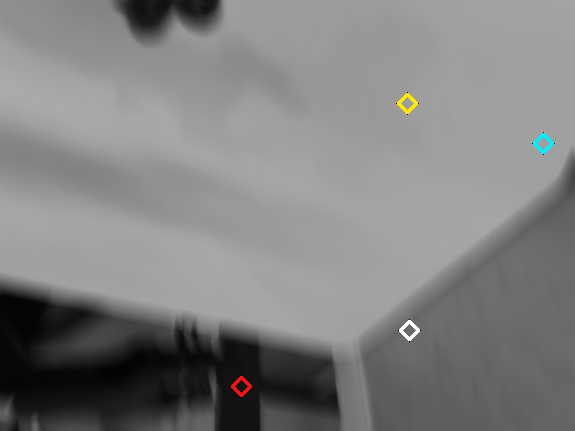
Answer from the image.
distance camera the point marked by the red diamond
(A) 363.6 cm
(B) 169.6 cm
(B)
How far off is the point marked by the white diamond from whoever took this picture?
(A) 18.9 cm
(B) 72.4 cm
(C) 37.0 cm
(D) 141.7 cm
(B)
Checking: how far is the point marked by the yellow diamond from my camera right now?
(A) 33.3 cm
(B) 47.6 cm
(B)
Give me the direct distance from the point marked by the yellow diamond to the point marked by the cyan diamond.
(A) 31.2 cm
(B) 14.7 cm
(B)
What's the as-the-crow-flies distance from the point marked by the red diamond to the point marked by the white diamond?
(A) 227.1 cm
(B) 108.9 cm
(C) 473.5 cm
(B)
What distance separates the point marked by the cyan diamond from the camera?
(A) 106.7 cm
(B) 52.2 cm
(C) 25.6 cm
(B)
